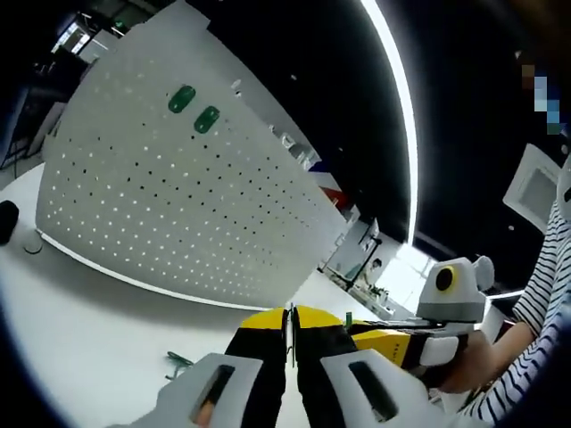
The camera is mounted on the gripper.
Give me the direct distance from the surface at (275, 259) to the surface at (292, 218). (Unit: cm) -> 11.1
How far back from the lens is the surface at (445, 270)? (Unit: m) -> 0.134
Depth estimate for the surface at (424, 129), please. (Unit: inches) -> 69.5
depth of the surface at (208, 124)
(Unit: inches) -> 9.3
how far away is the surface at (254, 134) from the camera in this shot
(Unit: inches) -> 11.4
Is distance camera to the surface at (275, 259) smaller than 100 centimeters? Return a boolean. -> true
